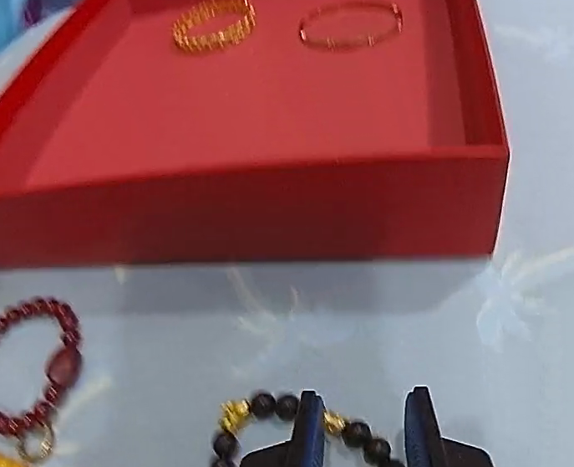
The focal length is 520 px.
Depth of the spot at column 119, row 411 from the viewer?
approx. 168 mm
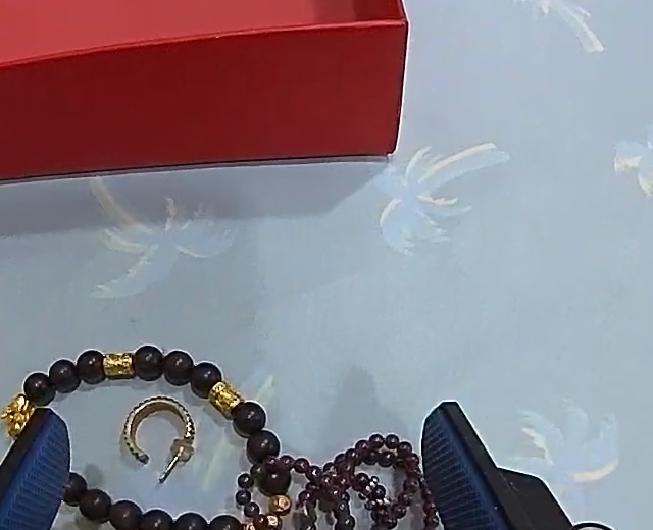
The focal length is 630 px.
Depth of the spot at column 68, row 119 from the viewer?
approx. 171 mm
